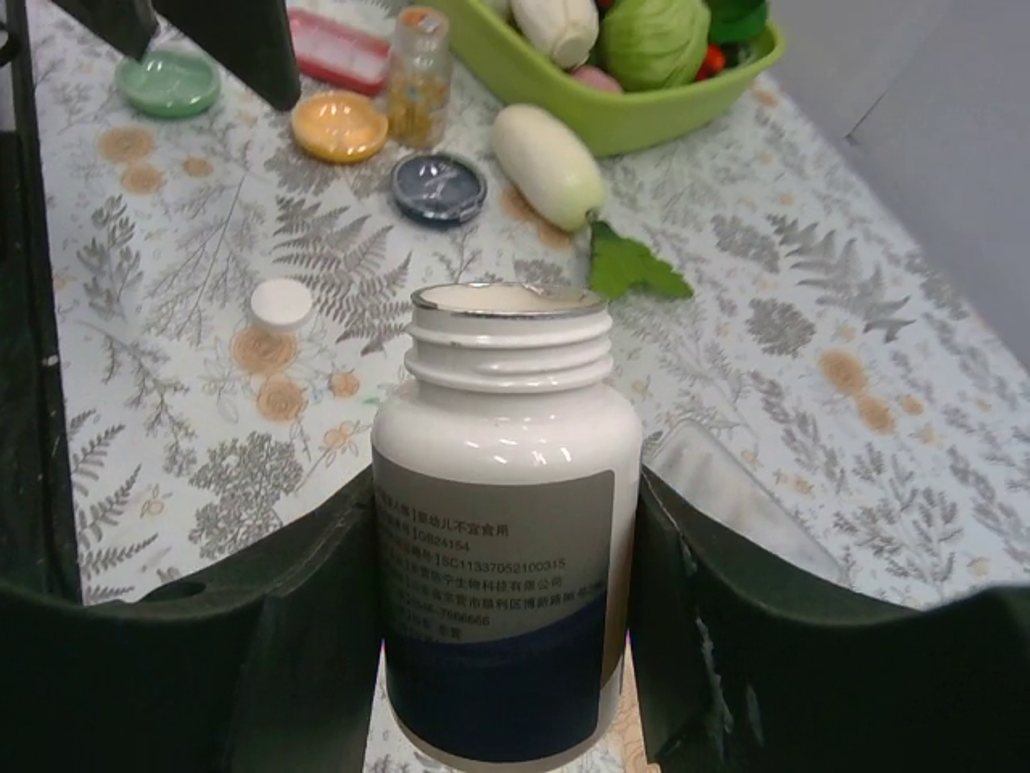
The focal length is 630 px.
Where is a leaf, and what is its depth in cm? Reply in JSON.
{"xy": [623, 264], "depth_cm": 45.9}
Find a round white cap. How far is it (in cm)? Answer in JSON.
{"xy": [280, 301], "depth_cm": 41.5}
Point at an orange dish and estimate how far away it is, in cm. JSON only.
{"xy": [338, 124], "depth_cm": 50.5}
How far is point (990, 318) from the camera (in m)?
0.57
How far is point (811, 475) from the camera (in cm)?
43.6
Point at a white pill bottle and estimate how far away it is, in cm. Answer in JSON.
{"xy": [506, 451], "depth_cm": 9.7}
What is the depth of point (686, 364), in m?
0.47
